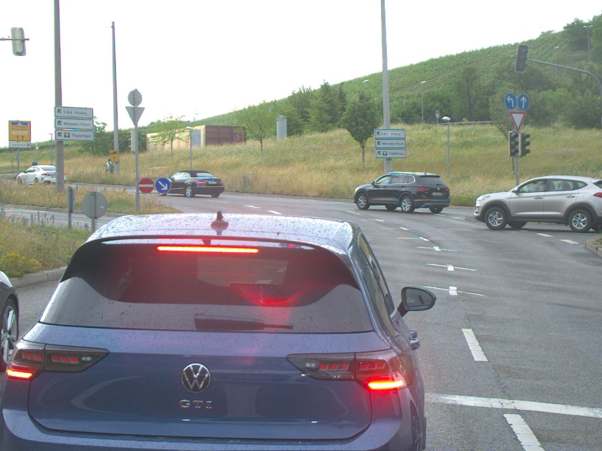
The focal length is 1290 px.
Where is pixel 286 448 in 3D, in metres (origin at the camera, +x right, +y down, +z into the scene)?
(-0.05, 0.81, 4.71)

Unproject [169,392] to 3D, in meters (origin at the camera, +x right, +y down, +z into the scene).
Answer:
(-0.48, 0.60, 4.69)

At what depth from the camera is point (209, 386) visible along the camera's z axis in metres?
4.63

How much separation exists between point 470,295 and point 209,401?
15565mm

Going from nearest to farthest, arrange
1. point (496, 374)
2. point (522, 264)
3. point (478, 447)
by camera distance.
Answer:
point (478, 447), point (496, 374), point (522, 264)

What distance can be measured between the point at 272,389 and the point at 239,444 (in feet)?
0.77

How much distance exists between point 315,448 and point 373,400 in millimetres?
278

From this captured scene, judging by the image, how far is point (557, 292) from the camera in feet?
68.2

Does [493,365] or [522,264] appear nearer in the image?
[493,365]

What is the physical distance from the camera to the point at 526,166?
77.0m

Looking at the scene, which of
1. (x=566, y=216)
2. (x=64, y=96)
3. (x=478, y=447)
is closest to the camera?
(x=478, y=447)

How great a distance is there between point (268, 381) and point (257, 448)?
0.80 ft

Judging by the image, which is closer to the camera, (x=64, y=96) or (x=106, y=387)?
(x=106, y=387)

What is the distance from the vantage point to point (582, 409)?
1004 cm

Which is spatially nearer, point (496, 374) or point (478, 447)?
point (478, 447)

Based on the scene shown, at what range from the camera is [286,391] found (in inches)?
184

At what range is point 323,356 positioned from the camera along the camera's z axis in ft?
15.4

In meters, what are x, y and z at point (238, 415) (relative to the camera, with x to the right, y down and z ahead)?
(-0.23, 0.68, 4.66)

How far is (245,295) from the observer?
15.9ft

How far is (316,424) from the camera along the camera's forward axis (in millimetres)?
4677

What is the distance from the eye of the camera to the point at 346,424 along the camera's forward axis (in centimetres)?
469

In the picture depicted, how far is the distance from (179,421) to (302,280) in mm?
729

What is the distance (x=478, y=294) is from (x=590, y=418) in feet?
34.0
